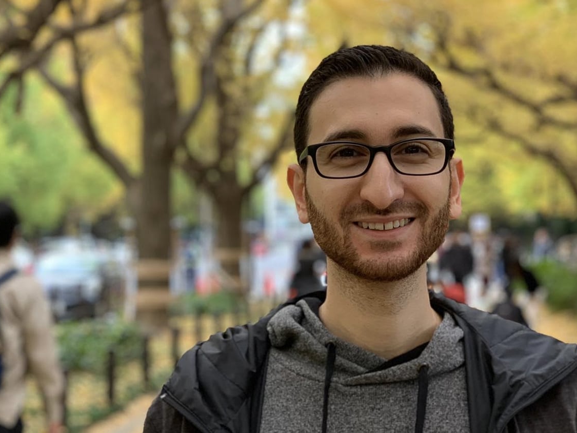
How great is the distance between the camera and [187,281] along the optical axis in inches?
1029

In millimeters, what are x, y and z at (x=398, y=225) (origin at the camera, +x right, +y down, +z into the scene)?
(247, 21, 1913)

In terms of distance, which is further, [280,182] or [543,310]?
[280,182]

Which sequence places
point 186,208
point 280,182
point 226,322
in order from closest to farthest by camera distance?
point 226,322
point 280,182
point 186,208

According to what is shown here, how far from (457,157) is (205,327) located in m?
14.1

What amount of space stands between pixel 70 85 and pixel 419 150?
1320 cm

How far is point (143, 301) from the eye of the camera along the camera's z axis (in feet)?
44.9

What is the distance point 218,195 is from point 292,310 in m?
18.6

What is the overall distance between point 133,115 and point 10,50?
1671 cm

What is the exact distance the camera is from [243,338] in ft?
6.72

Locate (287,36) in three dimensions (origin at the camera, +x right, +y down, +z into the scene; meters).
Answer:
(-0.02, -4.24, 20.06)

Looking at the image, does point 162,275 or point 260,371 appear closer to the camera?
point 260,371

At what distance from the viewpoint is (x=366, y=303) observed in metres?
1.95

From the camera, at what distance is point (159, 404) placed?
199 centimetres

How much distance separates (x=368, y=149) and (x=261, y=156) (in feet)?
83.1

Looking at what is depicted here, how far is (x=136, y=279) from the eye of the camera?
1580 centimetres

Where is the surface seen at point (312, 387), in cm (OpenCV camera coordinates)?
(6, 39, 195)

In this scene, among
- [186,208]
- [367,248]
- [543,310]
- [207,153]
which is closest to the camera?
[367,248]

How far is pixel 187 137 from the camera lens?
19.8 m

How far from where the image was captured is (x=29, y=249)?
1909 inches

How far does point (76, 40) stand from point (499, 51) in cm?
734

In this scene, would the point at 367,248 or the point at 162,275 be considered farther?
the point at 162,275

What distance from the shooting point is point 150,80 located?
1430 centimetres
